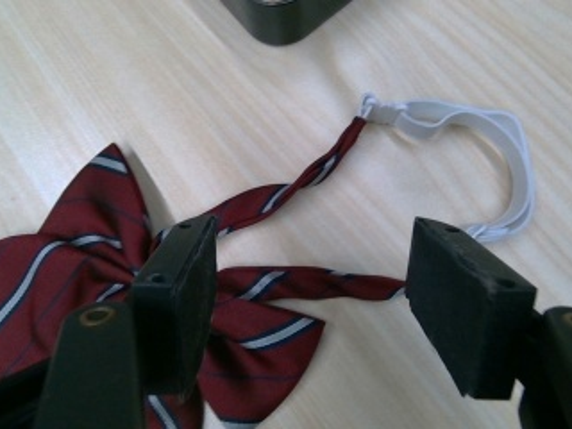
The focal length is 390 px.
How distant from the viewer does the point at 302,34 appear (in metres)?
0.18

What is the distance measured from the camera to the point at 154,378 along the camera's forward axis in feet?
0.24

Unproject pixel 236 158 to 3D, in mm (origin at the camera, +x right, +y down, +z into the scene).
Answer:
(-22, -25, 173)

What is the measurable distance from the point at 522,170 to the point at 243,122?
4.74 inches

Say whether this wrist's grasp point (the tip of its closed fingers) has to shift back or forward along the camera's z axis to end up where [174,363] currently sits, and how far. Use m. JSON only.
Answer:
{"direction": "back", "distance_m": 0.041}

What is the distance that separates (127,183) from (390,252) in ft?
0.37

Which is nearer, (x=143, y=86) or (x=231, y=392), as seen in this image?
(x=231, y=392)

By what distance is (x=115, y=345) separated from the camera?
0.193 ft

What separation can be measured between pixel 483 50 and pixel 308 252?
119 millimetres

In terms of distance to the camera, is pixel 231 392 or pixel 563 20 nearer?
pixel 231 392

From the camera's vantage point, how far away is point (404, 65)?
0.579 feet

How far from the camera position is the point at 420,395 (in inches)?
6.14

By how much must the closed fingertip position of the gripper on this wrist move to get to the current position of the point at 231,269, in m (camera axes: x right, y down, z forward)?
(-0.028, 0.014, 0.048)

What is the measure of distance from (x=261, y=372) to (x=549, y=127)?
0.522 ft

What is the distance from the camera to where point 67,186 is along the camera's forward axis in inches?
6.87

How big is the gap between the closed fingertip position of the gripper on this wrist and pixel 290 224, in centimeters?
5.6

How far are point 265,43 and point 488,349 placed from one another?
0.16 metres

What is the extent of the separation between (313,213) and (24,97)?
14.9 centimetres

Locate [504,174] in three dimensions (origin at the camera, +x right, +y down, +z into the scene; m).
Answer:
(0.093, -0.017, 0.168)

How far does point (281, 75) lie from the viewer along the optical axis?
17.9cm

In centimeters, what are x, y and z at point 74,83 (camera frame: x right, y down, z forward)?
(-10.1, -6.3, 18.2)

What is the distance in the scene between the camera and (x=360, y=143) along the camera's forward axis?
0.17 metres

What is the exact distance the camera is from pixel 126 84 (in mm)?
180

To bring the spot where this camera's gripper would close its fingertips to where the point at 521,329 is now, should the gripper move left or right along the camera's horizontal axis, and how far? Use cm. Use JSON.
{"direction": "right", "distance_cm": 3.7}
